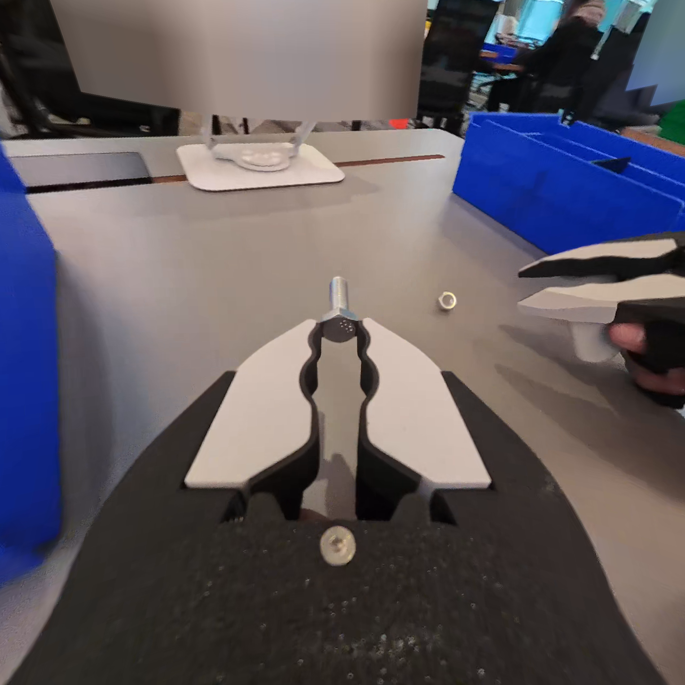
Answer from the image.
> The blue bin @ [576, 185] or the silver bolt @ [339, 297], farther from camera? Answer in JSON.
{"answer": "blue bin"}
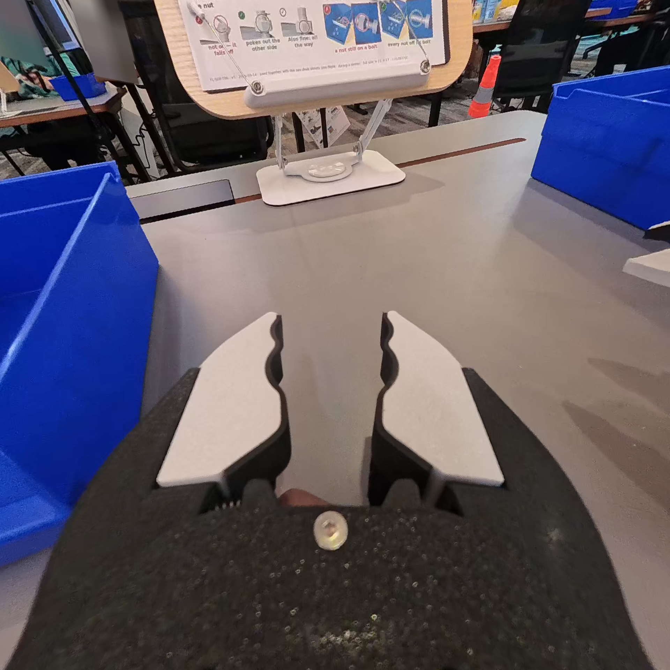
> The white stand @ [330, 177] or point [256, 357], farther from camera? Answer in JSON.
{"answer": "white stand @ [330, 177]"}
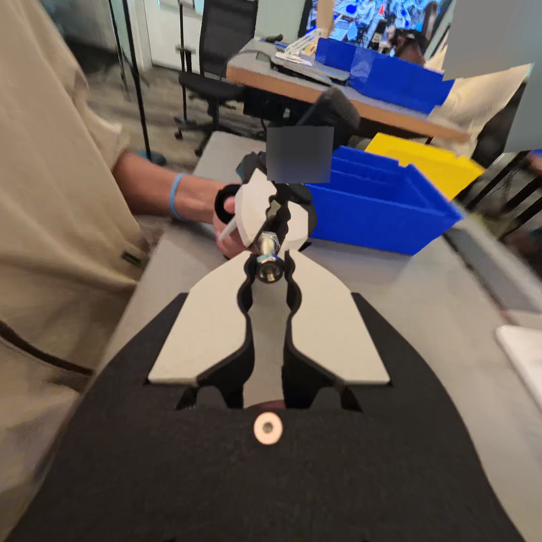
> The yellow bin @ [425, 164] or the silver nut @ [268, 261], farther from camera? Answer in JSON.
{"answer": "yellow bin"}
